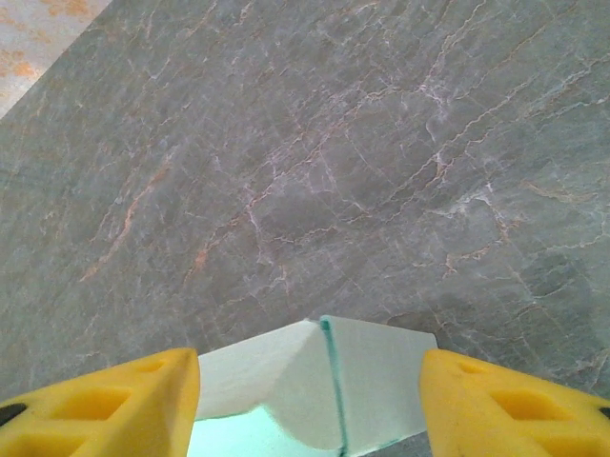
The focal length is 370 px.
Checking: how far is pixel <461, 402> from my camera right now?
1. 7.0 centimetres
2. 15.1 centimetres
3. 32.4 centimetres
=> 1. 7.0 centimetres
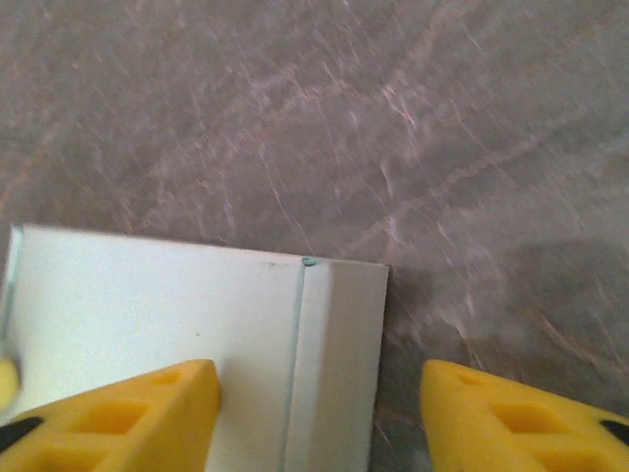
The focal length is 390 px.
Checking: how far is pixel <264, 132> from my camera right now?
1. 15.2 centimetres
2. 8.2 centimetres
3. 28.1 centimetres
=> 1. 15.2 centimetres
